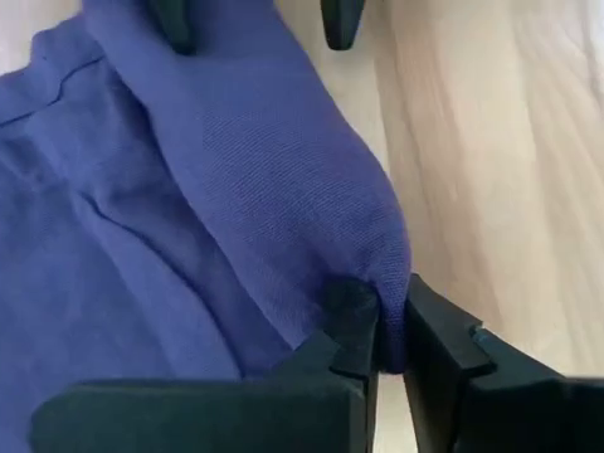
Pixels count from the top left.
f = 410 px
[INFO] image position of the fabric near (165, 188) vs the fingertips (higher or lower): Higher.
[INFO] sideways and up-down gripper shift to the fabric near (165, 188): 0.063 m to the left, 0.026 m up.
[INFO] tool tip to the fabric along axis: 0.019 m.
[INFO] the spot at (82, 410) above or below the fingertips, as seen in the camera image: Below.
